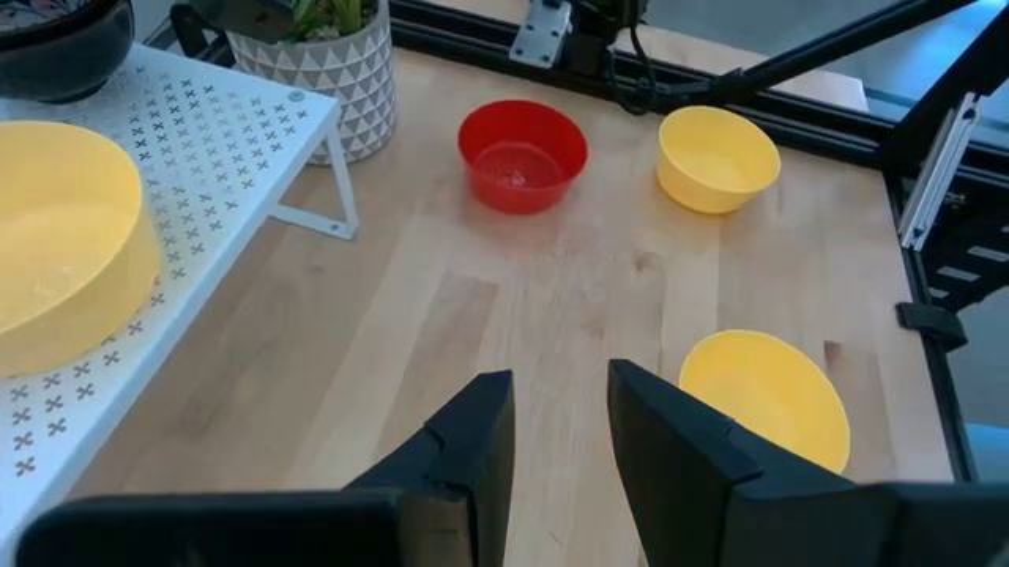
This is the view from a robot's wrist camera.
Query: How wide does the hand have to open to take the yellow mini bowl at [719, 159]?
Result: 120 mm
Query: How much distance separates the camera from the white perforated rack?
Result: 305 mm
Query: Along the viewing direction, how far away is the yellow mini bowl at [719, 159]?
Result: 528 mm
